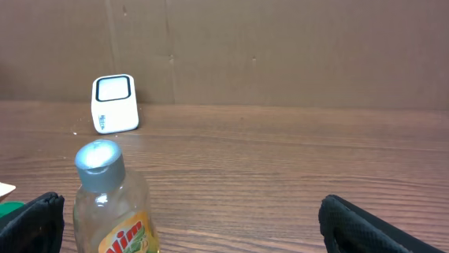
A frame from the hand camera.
### Estimate the straight-line distance from the gripper tips to the bottle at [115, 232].
[A] 281 millimeters [B] 75 millimeters [C] 117 millimeters [D] 181 millimeters
C

